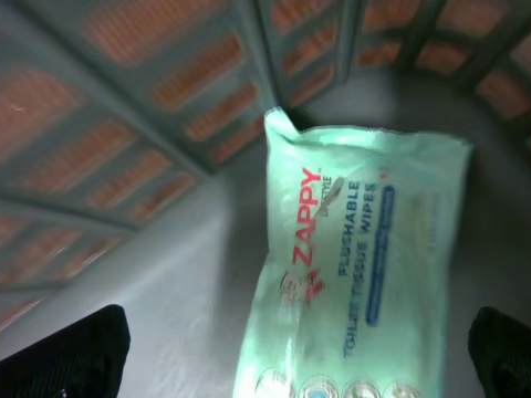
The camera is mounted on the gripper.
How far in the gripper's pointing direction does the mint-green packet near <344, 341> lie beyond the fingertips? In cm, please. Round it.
2 centimeters.
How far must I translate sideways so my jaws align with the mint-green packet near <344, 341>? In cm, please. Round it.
Right: 2 centimeters.
